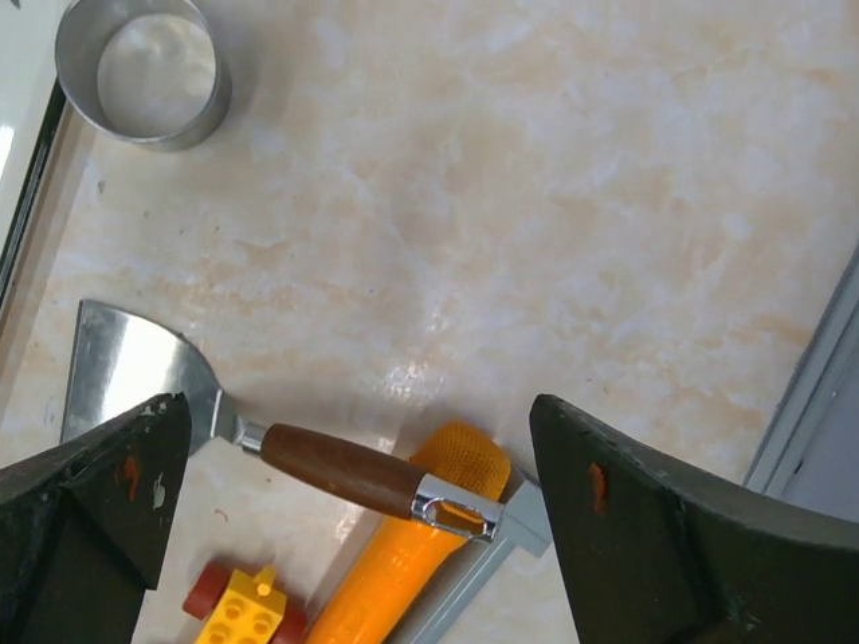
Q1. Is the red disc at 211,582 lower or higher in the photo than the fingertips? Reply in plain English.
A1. The red disc at 211,582 is lower in the photo.

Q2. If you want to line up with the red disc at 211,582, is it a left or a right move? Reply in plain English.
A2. To bring the tool in line with the red disc at 211,582, nudge it left.

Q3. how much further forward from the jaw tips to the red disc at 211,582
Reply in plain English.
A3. Moving straight along its axis, the tool tip reaches the level of the red disc at 211,582 after 0.5 in.

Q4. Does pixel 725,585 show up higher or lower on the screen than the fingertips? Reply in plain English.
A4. In the picture, pixel 725,585 appears lower than the fingertips.

